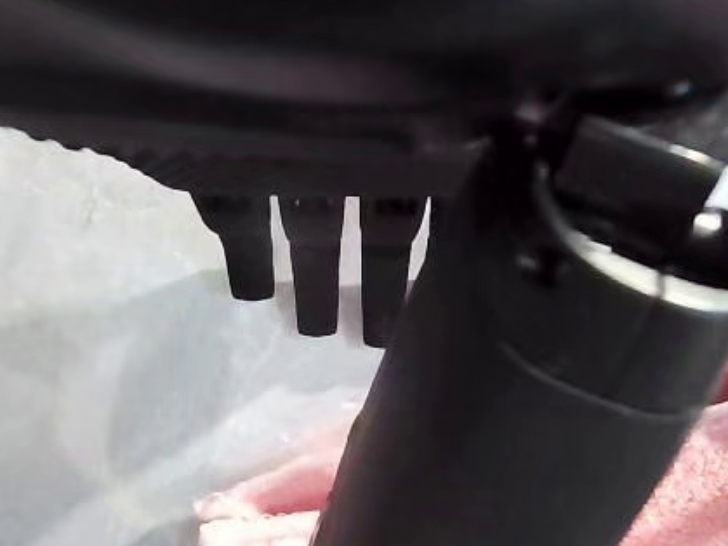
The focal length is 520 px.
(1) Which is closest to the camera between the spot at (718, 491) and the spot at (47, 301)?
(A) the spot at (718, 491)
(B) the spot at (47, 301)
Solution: A
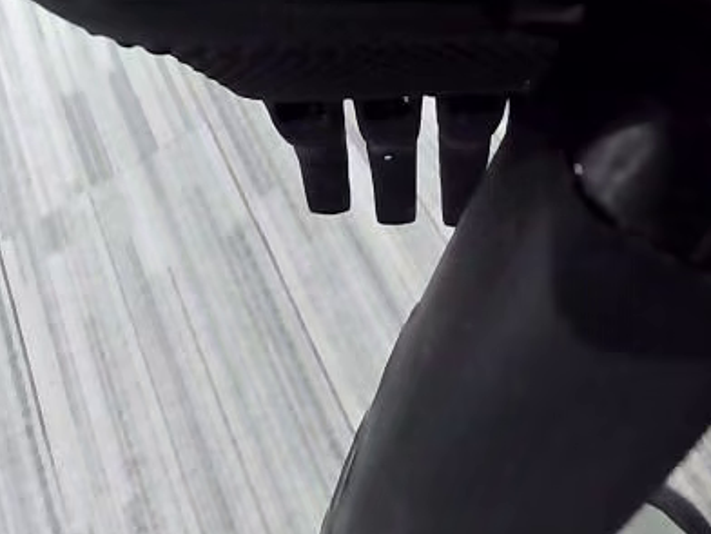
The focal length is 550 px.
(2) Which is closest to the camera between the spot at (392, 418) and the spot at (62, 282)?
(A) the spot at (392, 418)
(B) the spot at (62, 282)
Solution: A
